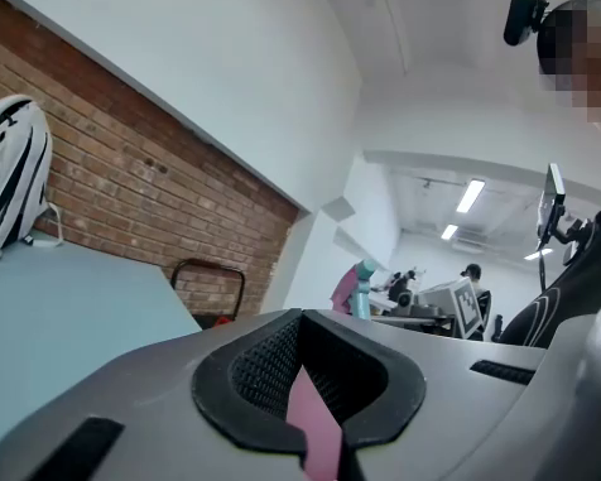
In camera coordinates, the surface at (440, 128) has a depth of 1.22 m.
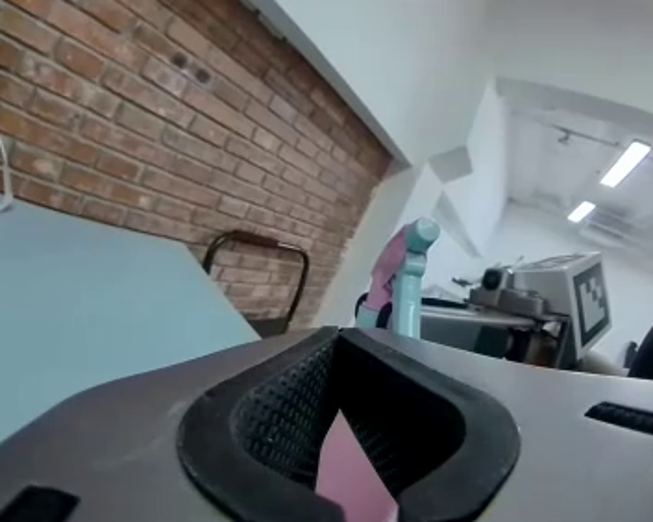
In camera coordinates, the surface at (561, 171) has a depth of 3.40 m.
